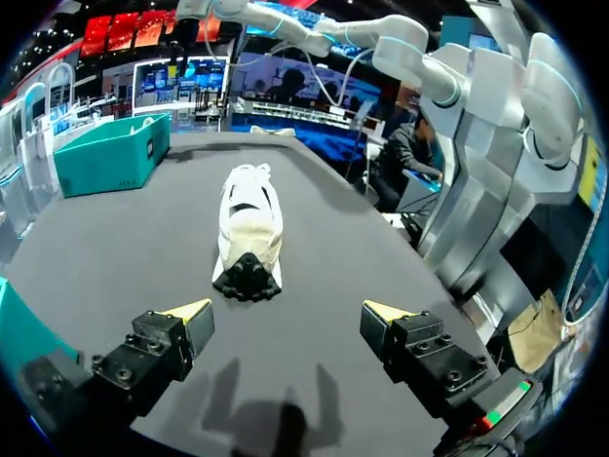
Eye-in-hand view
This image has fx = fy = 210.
The camera sees the spot at pixel <334, 207> at a depth of fifty centimetres.
Comparing how far the spot at pixel <321, 152> and the spot at pixel <398, 241> are from the camera, the nearer is the spot at pixel <398, 241>.
Comparing the spot at pixel <346, 256> with the spot at pixel <292, 70>, the nearer to the camera is the spot at pixel <346, 256>.
The camera's distance to the spot at pixel <338, 354> comes out to twenty-one centimetres.
The z-distance from the camera to the spot at pixel <377, 148> is one hundred seventy-two centimetres.
